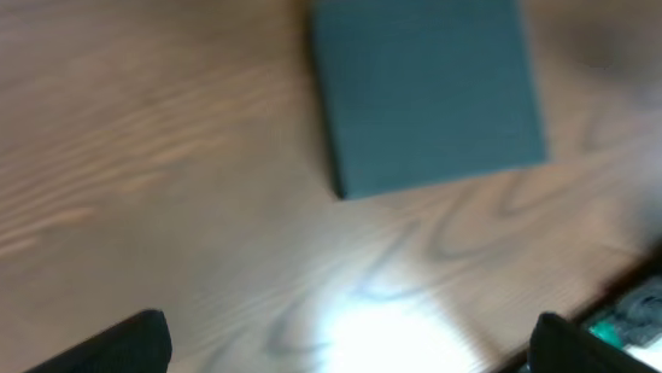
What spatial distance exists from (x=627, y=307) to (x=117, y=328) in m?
0.553

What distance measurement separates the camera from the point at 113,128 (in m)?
0.407

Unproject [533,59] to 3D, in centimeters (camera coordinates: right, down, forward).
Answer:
(24.5, -15.3, 46.3)

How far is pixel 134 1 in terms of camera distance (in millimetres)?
414

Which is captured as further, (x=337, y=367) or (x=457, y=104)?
(x=337, y=367)

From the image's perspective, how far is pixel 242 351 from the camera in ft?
1.362

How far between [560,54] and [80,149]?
0.551 m

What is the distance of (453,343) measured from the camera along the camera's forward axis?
442 millimetres

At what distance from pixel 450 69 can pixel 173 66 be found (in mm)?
281

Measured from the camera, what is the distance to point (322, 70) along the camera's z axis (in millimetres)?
354

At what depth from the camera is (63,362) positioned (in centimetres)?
7.0

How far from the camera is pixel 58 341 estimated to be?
395 millimetres

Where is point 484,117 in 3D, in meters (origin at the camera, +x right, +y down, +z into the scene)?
(0.144, -0.064, 0.362)

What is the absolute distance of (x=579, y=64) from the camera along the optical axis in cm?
47.0

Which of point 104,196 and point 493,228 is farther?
point 493,228

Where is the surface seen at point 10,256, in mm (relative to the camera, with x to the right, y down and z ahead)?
(-315, 69, 392)

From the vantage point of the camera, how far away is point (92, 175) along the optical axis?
0.404 metres

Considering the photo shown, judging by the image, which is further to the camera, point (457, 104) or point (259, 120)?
point (259, 120)

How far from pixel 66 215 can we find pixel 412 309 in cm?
37.6

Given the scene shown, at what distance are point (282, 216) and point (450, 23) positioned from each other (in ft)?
0.832

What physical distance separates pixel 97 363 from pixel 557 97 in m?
0.525
